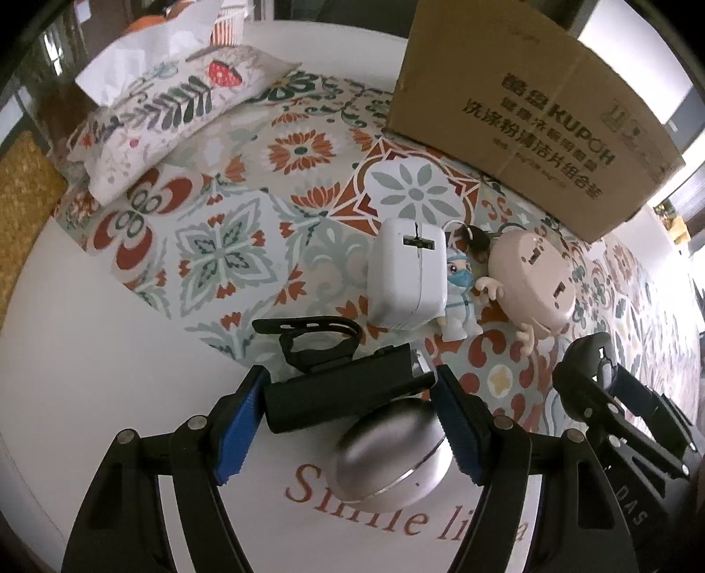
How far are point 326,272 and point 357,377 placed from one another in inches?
2.77

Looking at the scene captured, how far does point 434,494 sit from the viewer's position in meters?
0.117

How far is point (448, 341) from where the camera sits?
0.147m

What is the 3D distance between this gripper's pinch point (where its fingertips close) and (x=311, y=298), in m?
0.044

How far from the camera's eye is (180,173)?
0.167 metres

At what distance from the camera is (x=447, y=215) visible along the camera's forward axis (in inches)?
6.93

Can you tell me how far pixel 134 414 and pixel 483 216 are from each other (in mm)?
273

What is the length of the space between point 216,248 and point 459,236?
0.522ft

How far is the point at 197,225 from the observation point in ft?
0.505

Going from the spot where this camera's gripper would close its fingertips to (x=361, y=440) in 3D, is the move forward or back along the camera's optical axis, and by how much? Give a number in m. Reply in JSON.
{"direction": "back", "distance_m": 0.030}

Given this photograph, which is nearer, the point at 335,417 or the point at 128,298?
the point at 335,417

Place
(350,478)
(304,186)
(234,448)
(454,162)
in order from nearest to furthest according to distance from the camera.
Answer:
(234,448), (350,478), (304,186), (454,162)

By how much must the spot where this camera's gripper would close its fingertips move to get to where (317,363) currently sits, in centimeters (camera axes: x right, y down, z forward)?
(-1.2, -1.0, -2.6)

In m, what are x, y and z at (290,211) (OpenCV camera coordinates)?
(-0.038, -0.056, 0.163)

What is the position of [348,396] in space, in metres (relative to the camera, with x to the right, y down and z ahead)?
(0.000, 0.036, 0.098)

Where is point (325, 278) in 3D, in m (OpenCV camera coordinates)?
(-0.013, -0.012, 0.151)

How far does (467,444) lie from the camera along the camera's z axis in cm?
6.9

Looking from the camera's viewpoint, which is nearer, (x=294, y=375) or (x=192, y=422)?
(x=192, y=422)

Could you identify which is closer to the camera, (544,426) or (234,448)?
(234,448)

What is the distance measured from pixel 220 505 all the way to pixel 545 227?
27.5 cm

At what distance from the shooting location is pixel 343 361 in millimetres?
105

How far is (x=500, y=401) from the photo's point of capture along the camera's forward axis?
0.137m

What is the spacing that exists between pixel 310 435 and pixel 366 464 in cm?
3.8

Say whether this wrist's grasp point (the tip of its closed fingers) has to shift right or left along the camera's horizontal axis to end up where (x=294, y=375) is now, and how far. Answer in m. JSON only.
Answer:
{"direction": "left", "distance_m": 0.028}

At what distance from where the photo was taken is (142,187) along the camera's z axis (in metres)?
0.160

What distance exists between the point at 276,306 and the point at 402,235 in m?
0.076

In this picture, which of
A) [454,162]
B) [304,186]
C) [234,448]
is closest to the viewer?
[234,448]
